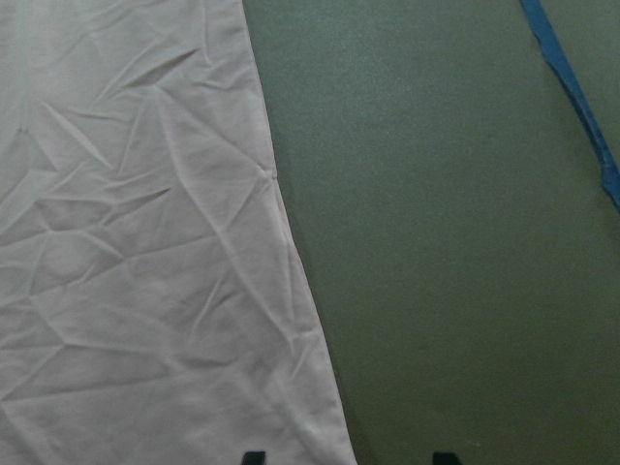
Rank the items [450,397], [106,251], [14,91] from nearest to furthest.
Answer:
[450,397] < [106,251] < [14,91]

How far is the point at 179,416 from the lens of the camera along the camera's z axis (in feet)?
0.563

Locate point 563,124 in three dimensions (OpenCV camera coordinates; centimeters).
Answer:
(11.2, -4.8, 19.9)

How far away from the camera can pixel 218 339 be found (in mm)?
179

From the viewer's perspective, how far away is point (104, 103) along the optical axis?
8.50 inches

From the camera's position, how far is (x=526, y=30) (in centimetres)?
21.5

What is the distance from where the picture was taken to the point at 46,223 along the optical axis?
19.9 cm

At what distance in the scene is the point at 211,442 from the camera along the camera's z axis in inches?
6.62

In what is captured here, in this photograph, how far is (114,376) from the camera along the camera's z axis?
178 millimetres

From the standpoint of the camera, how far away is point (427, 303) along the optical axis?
179 mm

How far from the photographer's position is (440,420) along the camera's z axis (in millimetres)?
166

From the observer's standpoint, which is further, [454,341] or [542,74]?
[542,74]

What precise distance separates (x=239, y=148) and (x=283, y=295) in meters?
0.071

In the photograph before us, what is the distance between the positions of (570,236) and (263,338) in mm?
132

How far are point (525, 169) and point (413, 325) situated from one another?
8.5 cm

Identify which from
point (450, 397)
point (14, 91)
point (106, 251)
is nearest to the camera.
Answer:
point (450, 397)

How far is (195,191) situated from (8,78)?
119 mm

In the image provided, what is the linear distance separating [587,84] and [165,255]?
20.5 centimetres

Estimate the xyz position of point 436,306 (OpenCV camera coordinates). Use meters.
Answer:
(0.050, 0.030, 0.179)

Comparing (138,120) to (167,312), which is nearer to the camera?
(167,312)

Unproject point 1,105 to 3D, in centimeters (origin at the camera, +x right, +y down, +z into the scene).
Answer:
(-15.2, -6.2, 21.9)

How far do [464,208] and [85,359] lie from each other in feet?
0.551
